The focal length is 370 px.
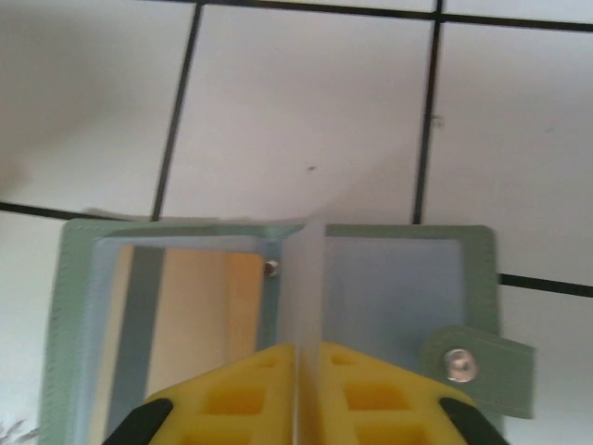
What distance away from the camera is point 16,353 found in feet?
0.464

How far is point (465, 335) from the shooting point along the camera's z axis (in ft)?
0.393

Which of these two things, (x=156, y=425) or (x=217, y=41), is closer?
(x=156, y=425)

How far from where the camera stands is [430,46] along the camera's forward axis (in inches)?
5.68

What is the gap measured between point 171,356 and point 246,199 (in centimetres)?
6.2

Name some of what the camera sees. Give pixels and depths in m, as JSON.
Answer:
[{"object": "open card holder", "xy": [394, 279], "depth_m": 0.128}]

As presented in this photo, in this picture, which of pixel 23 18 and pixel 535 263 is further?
pixel 23 18

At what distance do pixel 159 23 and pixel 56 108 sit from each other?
57 mm

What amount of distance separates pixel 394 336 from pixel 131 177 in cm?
11.7

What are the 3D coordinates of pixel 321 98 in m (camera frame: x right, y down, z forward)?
(0.010, -0.051, 0.145)

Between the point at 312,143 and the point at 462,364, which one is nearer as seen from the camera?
the point at 462,364

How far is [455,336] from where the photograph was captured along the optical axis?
120 mm

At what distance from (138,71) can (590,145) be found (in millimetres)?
180

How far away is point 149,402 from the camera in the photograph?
6.4 cm

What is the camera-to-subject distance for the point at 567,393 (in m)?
0.123

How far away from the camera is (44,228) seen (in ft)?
0.485

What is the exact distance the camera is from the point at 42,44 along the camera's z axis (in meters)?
0.160

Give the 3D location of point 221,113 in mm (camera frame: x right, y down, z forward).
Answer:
(-30, -46, 148)
